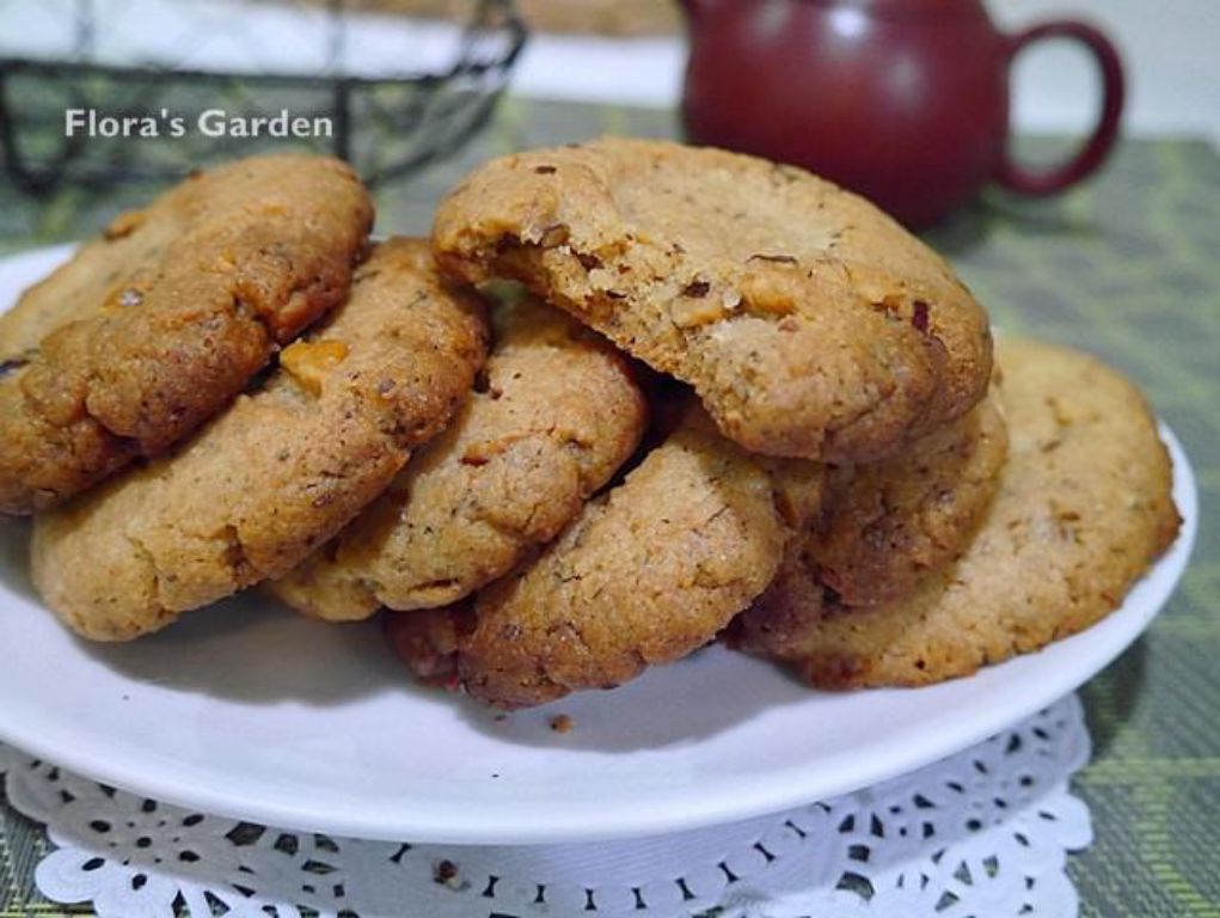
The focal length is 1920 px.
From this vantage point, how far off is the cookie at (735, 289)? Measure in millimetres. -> around 207 millimetres
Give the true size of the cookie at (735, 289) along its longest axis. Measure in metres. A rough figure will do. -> around 0.06 metres
